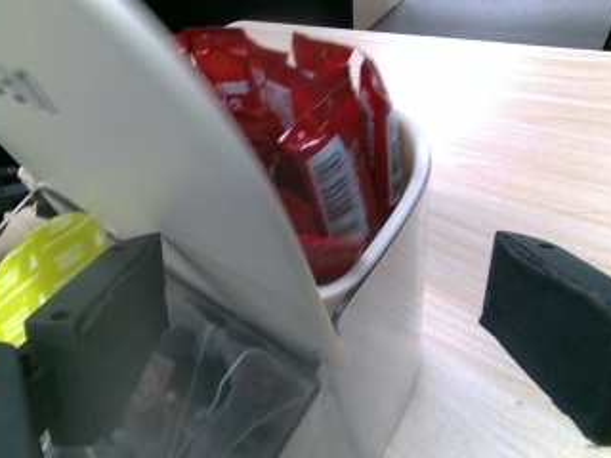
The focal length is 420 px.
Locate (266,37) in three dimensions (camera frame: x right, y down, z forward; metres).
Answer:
(-0.051, -0.247, 0.532)

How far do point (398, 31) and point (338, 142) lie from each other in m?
1.848

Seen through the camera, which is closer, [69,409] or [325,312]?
[69,409]

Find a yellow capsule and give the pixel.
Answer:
(42, 262)

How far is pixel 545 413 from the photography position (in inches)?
7.41

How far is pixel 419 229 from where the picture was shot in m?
0.120

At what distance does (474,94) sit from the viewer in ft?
1.166

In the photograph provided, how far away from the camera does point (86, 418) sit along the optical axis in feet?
0.206

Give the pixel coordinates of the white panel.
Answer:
[132,144]

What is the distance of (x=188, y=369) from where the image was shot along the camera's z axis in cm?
12.4

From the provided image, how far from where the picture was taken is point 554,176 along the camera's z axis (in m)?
0.278

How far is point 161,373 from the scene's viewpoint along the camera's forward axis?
0.125 meters

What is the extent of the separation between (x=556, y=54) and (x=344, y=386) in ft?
1.261

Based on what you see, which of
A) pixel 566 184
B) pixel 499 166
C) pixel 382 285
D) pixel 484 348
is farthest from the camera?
pixel 499 166

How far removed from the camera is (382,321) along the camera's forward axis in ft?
0.383

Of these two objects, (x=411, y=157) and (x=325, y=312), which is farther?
(x=411, y=157)

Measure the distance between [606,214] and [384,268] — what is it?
217 mm

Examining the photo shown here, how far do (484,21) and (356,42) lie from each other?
1438mm

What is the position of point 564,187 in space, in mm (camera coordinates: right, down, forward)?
(165, -26, 270)
